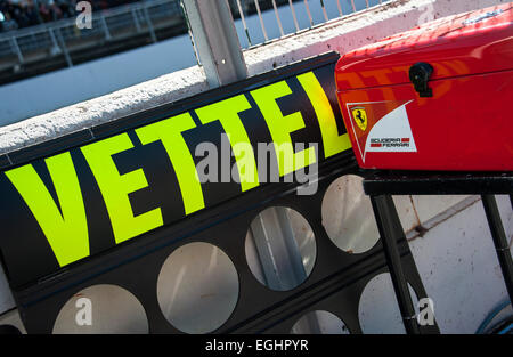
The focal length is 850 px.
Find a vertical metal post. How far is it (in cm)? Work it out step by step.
Pixel: (395, 258)
Edges: (381, 195), (412, 333)
Size in the image = √((412 − 381)² + (333 − 195)²) = 141 px
Physical size ≈ 36.6 cm
Depth = focal length × physical size / size in the image = 850 × 36.6 / 141 = 220.6 cm
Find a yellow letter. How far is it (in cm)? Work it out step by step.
Pixel: (48, 211)
Edges: (31, 164), (78, 259)
Size in the image = √((78 − 31)² + (259 − 164)²) = 106 px
Physical size ≈ 24.5 cm
Depth = focal length × physical size / size in the image = 850 × 24.5 / 106 = 196.5 cm
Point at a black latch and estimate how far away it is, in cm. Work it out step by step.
Pixel: (422, 78)
Edges: (420, 62), (424, 97)
Size in the image = √((424 − 420)² + (97 − 62)²) = 35 px
Physical size ≈ 8.2 cm
Depth = focal length × physical size / size in the image = 850 × 8.2 / 35 = 199.1 cm
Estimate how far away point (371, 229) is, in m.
2.58
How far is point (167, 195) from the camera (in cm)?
209.9
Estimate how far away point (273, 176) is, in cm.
227.3
